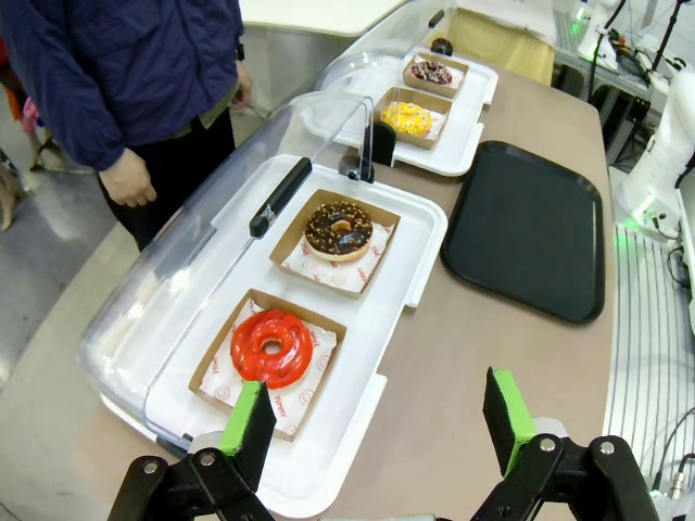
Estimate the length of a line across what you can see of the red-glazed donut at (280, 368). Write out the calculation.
True size ≈ 9.3 cm
Edge pixels: (233, 334), (309, 361)
Apparent size = √((309 - 233)² + (361 - 334)²) = 81 px
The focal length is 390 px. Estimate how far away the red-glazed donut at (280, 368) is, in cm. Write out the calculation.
Depth = focal length × true size / apparent size = 390 × 9.3 / 81 = 44.8 cm
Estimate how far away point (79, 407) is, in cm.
120.9
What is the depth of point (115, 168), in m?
0.562
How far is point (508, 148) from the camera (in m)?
0.691
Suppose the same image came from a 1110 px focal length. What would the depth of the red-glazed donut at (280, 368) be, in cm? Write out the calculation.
Depth = focal length × true size / apparent size = 1110 × 9.3 / 81 = 127.4 cm
